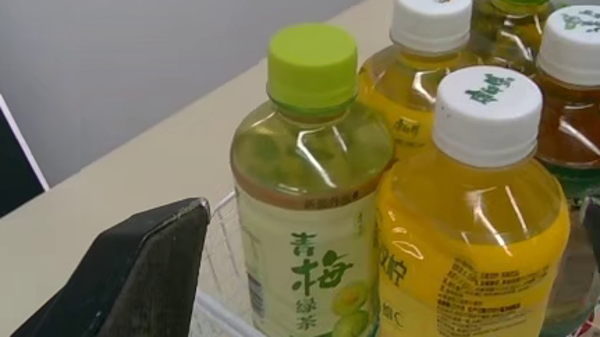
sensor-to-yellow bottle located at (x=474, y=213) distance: 16.7 cm
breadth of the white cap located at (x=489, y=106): 2.9 cm
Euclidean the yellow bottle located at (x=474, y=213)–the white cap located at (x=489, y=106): 3.3 cm
